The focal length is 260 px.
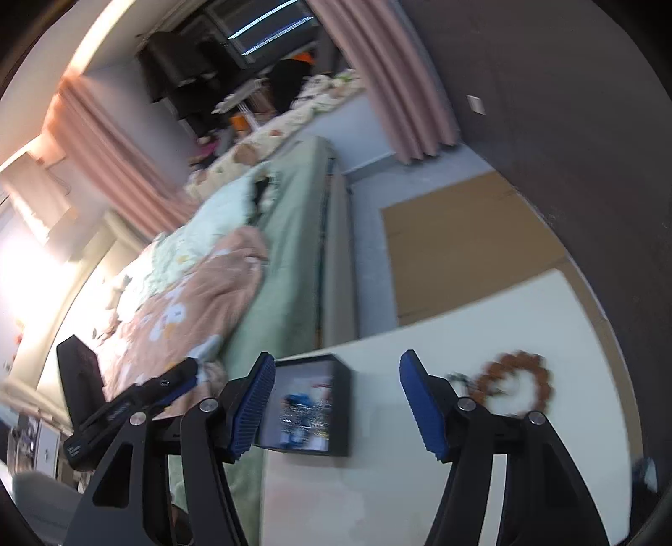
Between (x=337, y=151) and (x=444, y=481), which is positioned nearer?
(x=444, y=481)

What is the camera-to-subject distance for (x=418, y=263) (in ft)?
3.30

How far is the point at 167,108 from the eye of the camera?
5.630 ft

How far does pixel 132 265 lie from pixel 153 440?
1822mm

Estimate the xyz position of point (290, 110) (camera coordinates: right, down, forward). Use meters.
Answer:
(-0.326, -1.262, 1.502)

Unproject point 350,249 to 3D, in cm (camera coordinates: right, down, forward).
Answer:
(6.1, -16.3, 109.6)

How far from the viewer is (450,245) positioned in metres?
0.97

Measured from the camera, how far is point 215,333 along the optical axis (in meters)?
0.49

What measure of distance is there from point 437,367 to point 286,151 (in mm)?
1549

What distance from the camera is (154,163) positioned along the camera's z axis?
1516 millimetres

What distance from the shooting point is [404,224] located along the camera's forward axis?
1.20 meters

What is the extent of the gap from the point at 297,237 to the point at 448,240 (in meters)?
0.65

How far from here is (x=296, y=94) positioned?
149.0 centimetres

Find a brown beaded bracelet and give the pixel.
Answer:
(519, 384)

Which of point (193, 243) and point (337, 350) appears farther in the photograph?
point (193, 243)

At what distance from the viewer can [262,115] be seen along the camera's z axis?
188.8 centimetres

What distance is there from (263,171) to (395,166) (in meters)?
0.99

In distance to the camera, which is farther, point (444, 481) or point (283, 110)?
point (283, 110)
